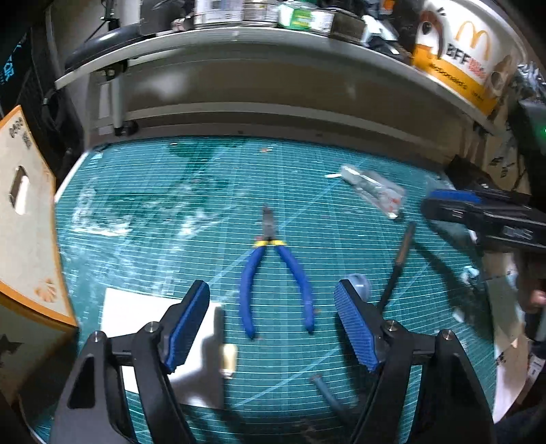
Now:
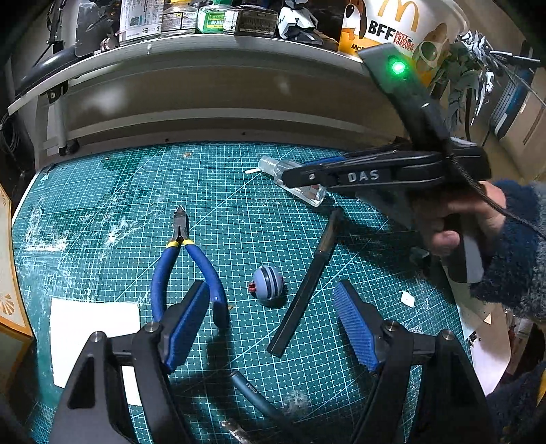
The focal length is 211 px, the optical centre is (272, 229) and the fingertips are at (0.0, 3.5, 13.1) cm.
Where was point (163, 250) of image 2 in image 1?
[251, 248]
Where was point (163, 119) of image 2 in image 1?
[236, 110]
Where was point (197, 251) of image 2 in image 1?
[288, 253]
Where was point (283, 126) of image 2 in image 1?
[357, 132]
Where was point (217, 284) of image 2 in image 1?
[308, 289]
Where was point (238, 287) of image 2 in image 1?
[322, 291]
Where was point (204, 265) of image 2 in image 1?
[296, 268]
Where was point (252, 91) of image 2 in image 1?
[329, 94]
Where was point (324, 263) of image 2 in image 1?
[398, 274]
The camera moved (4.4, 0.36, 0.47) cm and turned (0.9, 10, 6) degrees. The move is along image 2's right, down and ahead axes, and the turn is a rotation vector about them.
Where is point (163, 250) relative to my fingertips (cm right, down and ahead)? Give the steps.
Match in image 1: (251, 248)
Lens distortion: too large to triangulate
Depth by eye: about 14.7 cm
Right of the camera: about -8.4 cm
Down from the camera: about 1.6 cm
Offset = (right, down, depth) - fingertips = (-8.4, 1.6, 14.7) - (0.0, 3.5, 13.1) = (-8.4, -1.9, 1.6) cm
Between the fingers? no
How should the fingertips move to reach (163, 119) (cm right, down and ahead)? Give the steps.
Match in image 1: (236, 110)
Lens distortion: too large to triangulate
Depth by eye: about 24.1 cm
Right of the camera: about -15.5 cm
Down from the camera: about -15.5 cm
Offset = (right, down, depth) - fingertips = (-15.5, -15.5, 24.1) - (0.0, 3.5, 13.1) = (-15.5, -19.0, 11.0) cm
Between the fingers? no
